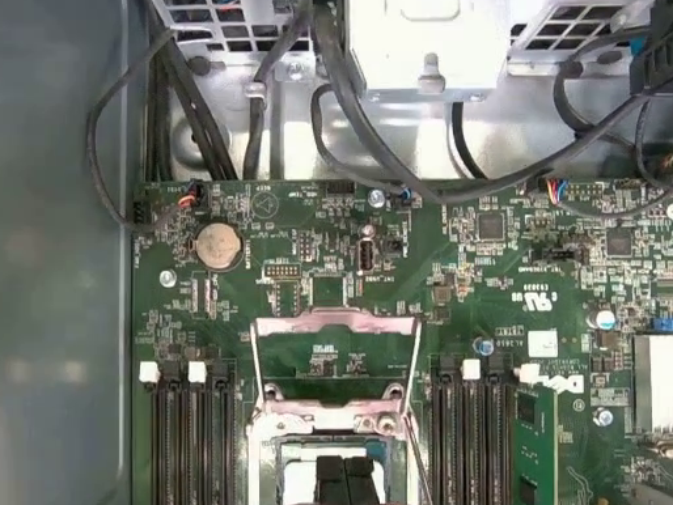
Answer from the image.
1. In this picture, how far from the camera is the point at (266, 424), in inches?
8.8 inches
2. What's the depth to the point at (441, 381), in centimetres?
22.3 centimetres
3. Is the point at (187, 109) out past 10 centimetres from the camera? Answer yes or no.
Yes
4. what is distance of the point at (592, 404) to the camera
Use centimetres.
23.3 centimetres
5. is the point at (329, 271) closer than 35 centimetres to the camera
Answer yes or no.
Yes
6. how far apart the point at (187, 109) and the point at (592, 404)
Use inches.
9.0 inches
